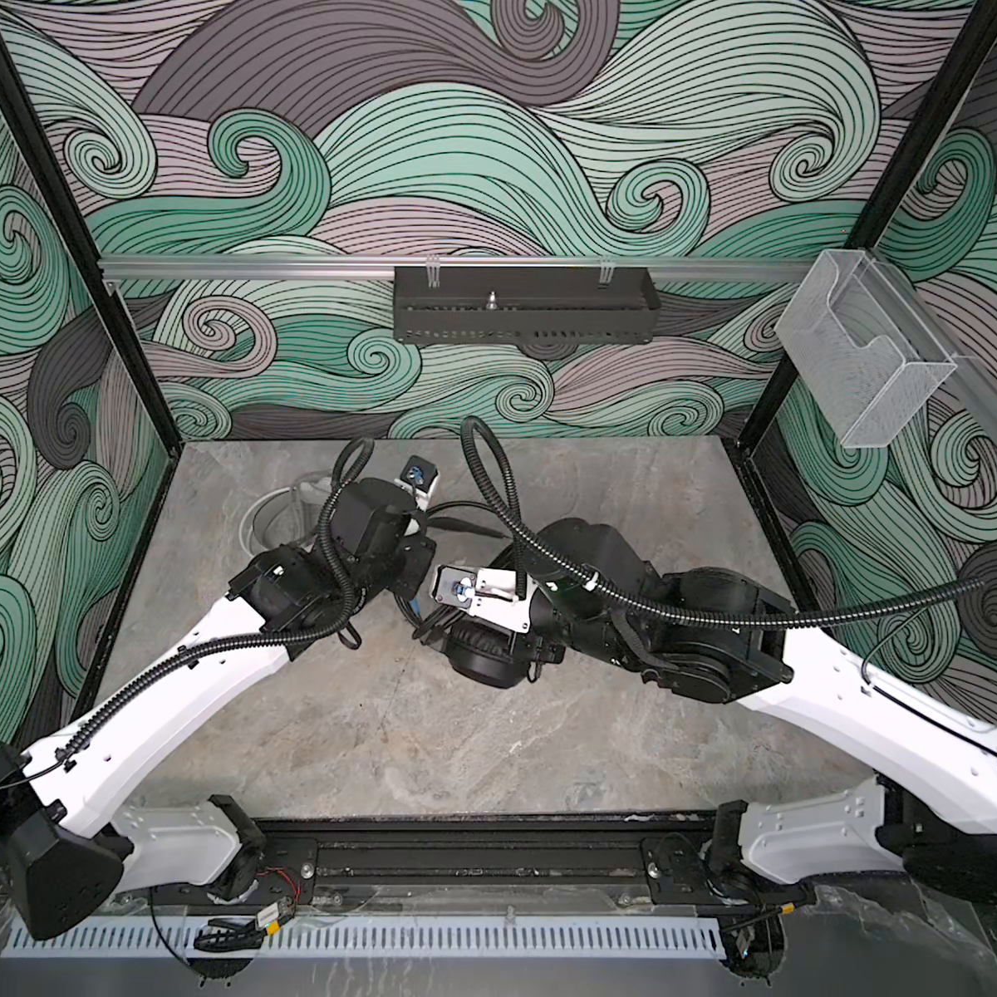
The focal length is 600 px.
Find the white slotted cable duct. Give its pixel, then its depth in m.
(369, 938), 0.710 m
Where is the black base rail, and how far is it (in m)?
(308, 861), 0.752 m
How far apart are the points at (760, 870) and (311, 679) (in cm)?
61.0
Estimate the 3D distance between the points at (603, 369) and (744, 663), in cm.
87.3
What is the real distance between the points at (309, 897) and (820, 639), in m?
0.651
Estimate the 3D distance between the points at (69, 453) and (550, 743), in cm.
84.8
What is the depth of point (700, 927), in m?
0.714
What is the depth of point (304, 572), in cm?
50.4
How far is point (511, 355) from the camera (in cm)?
116.3
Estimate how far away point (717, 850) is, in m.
0.661
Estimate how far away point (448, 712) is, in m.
0.887
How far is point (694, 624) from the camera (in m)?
0.404
